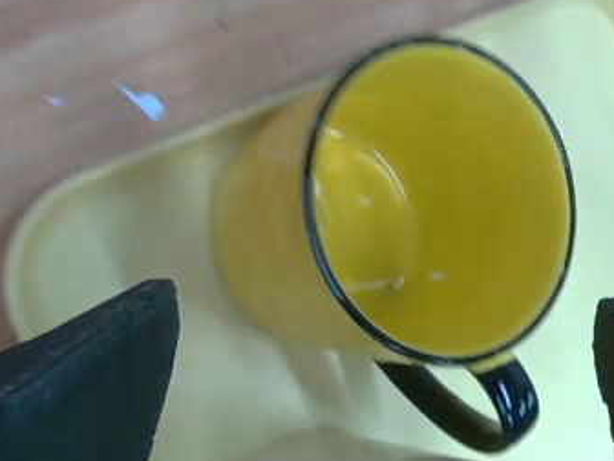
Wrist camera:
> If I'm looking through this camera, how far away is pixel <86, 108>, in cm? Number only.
23.6
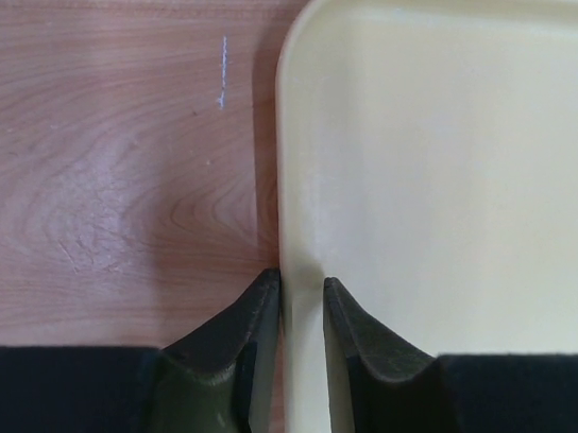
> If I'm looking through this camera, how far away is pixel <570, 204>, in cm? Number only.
17.5
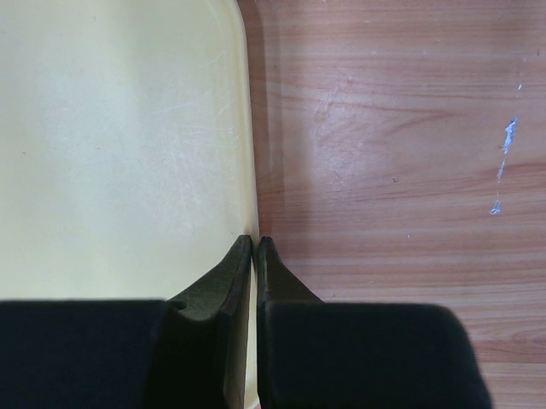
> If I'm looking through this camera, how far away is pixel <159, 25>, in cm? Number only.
12.5
